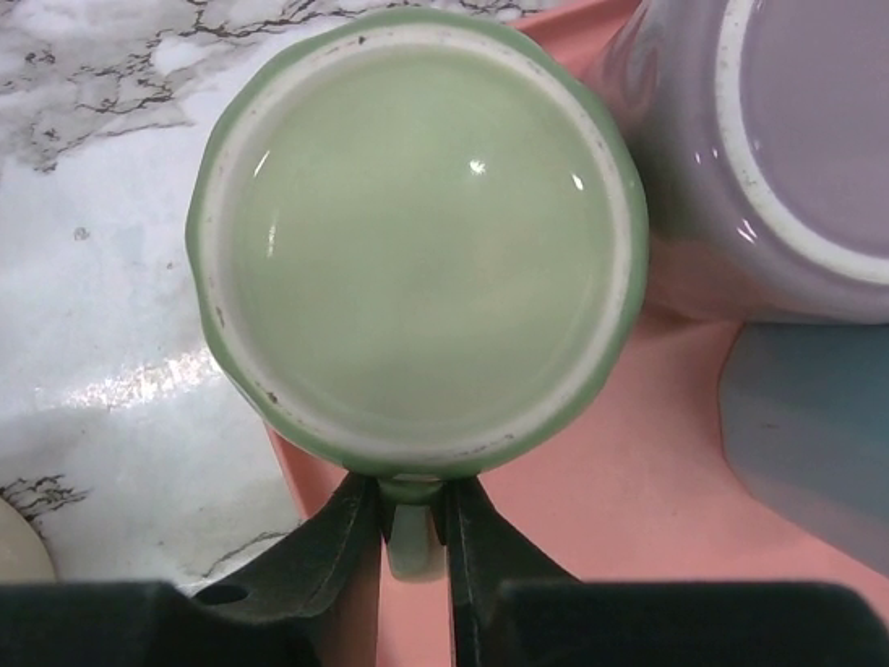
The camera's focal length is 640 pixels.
Q: For a 200 millimetres opening, is the pale green mug at <416, 237> narrow enough? (Y/N)
A: Y
Q: Depth reading at the pale green mug at <416, 237>?
A: 103 millimetres
Q: distance from the lavender mug at <828, 145> to the pale green mug at <416, 237>?
A: 71 millimetres
Q: Farther one, the pink tray or the lavender mug at <828, 145>?
A: the pink tray
